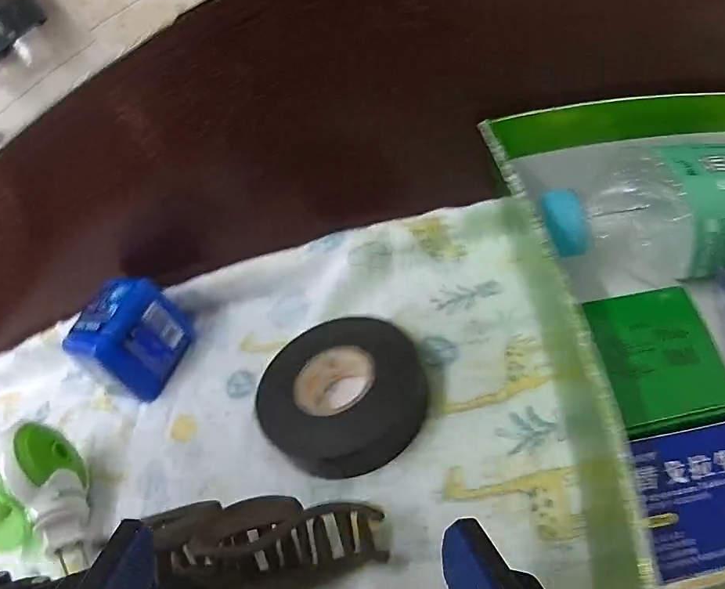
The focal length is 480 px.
### At which pixel can you see a blue box, and how far away, in millimeters? Format: JSON
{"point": [131, 337], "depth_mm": 241}

### Point to a dark wooden table, then give the depth in millimeters. Format: JSON
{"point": [343, 95], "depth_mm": 220}

### Could you estimate how far the surface at (676,220) is from the camera? I need it in millimeters. Format: JSON
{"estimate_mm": 167}

### Please tell me the depth of the black tape roll as seen from the camera. I need it in millimeters. Format: JSON
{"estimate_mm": 193}

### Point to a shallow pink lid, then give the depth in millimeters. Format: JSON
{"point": null, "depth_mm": null}

### At which pixel can you see the clip, and how far away, in millimeters? Format: JSON
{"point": [279, 543], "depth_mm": 137}

